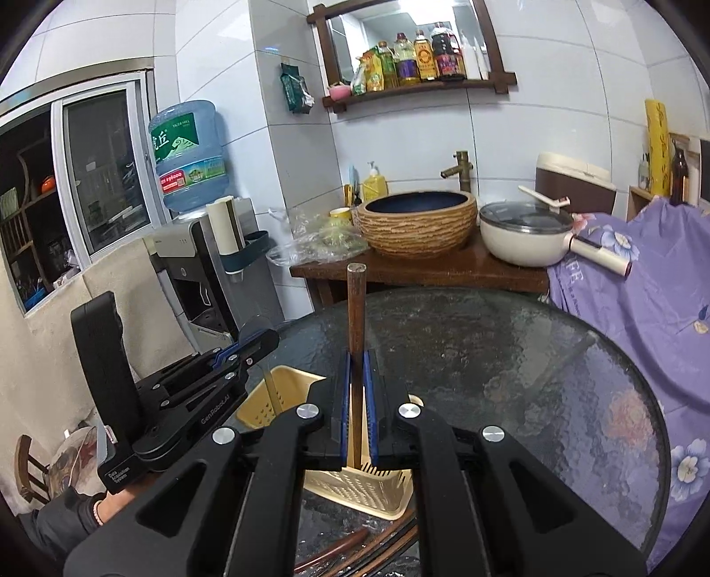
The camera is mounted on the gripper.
Quick one: depth of the brown wooden stick at pixel column 356, row 306? Use cm. Tell me briefly.
Depth: 11.3cm.

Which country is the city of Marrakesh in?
Morocco

Along the viewing direction, how far away is pixel column 433, row 358? Use cm. Tell me briefly.
Maybe 43.4cm.

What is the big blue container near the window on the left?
A water cooler bottle

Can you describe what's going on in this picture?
A gripper holds an upright brown stick over a cream basket on a round glass table, in a tiled room with a basin, a pan and a water dispenser, while a second gripper is held at the left.

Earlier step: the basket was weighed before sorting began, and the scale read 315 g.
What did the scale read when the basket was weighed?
The scale read 315 g.

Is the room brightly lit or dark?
Brightly lit

